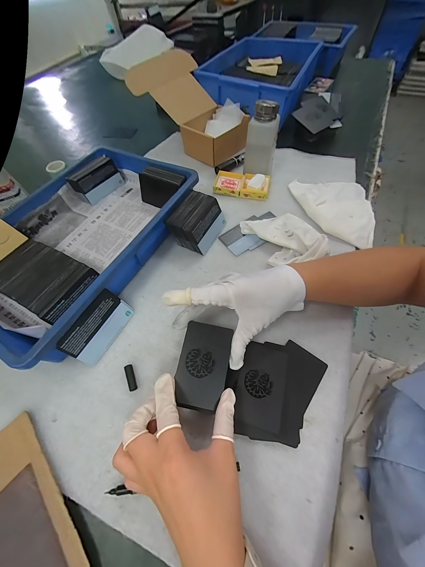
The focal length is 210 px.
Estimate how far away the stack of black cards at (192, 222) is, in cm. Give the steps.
Edge pixels: (214, 197), (180, 246)
True span ≈ 10.0 cm
Span in pixels = √((214 − 180)² + (246 − 197)²) = 60 px
Depth = focal length × true span / span in pixels = 210 × 10.0 / 60 = 35.0 cm
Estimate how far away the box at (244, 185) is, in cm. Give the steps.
Edge pixels: (214, 181), (269, 188)
True span ≈ 11.2 cm
Span in pixels = √((269 − 214)² + (188 − 181)²) = 55 px
Depth = focal length × true span / span in pixels = 210 × 11.2 / 55 = 42.8 cm
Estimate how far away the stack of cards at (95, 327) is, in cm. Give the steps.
Edge pixels: (118, 297), (73, 357)
True span ≈ 9.9 cm
Span in pixels = √((118 − 73)² + (357 − 297)²) = 75 px
Depth = focal length × true span / span in pixels = 210 × 9.9 / 75 = 27.7 cm
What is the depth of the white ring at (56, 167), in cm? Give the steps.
Edge pixels: (46, 170), (65, 163)
True span ≈ 4.0 cm
Span in pixels = √((65 − 46)² + (170 − 163)²) = 20 px
Depth = focal length × true span / span in pixels = 210 × 4.0 / 20 = 42.0 cm
